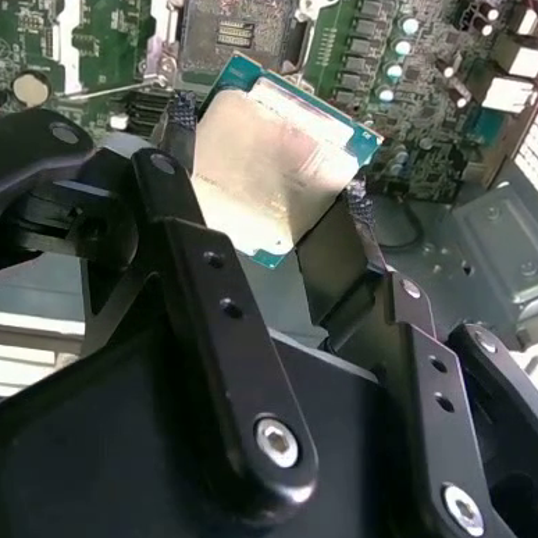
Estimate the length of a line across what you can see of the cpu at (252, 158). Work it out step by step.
Physical size: about 4.2 cm
Edges: (197, 125), (330, 206)
Size in pixels = sqrt((330 - 197)^2 + (206 - 125)^2) = 156 px
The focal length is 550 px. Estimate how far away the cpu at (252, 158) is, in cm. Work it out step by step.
Depth = focal length * physical size / size in pixels = 550 * 4.2 / 156 = 14.8 cm
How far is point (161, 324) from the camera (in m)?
0.079
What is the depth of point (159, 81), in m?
0.318
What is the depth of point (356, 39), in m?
0.300
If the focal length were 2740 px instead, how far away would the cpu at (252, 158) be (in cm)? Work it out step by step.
Depth = focal length * physical size / size in pixels = 2740 * 4.2 / 156 = 73.8 cm
